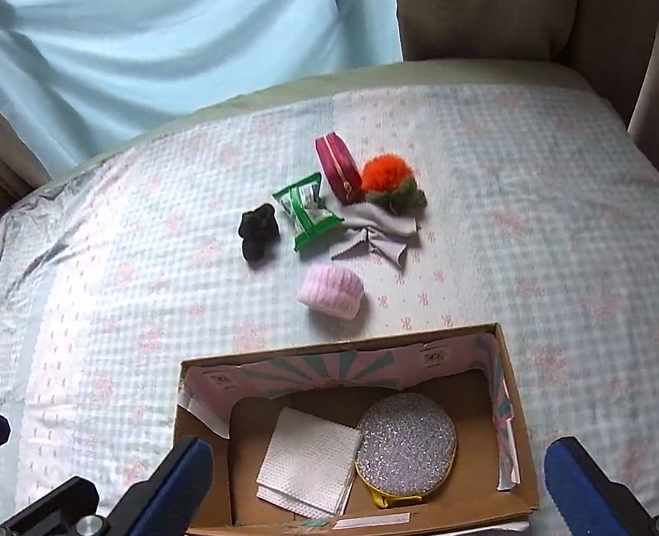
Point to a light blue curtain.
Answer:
[171, 13]

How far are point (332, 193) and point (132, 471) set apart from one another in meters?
0.49

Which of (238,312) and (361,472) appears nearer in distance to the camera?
(361,472)

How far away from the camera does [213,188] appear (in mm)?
663

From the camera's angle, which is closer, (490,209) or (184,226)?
(490,209)

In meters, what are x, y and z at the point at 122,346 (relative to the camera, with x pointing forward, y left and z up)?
(0.535, 0.321, -0.107)

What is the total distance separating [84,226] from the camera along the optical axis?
736 mm

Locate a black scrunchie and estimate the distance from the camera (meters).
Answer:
(254, 233), 0.531 meters

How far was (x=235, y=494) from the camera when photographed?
37.6 centimetres

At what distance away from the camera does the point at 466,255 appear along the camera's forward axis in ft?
1.56

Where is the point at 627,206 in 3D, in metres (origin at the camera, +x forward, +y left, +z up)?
(0.451, -0.429, 0.109)

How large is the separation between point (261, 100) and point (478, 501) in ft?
2.66

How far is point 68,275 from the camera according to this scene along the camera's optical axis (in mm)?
668

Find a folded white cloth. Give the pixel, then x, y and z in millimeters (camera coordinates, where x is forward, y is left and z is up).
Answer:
[307, 465], at (375, 27, -204)

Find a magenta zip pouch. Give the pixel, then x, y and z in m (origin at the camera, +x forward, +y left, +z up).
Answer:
(335, 167), at (0.527, -0.007, 0.137)

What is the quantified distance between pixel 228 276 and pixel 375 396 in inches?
10.80

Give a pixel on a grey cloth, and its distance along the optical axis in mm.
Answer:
[378,233], 516 mm

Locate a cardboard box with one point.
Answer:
(218, 492)

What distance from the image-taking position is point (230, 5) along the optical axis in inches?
32.57

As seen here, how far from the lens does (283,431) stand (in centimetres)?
40.1

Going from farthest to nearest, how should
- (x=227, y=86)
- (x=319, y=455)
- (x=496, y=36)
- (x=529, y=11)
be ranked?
1. (x=227, y=86)
2. (x=496, y=36)
3. (x=529, y=11)
4. (x=319, y=455)

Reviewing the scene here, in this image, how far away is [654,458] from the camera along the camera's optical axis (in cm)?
27.4

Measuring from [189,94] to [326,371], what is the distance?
1.00 meters
